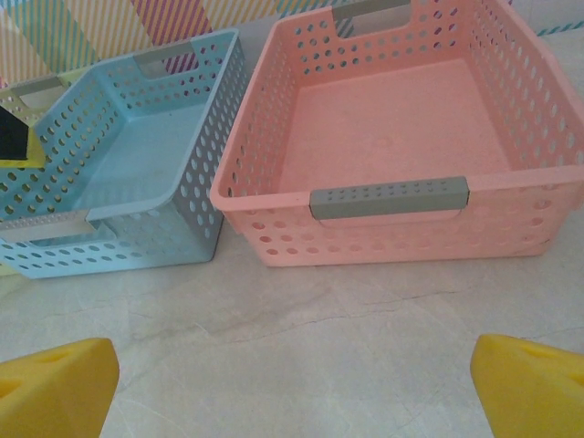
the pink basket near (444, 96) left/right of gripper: Right
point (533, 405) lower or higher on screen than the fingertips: Lower
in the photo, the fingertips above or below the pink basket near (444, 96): Below
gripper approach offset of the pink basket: 30.8 centimeters
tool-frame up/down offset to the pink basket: Up: 2.6 centimeters
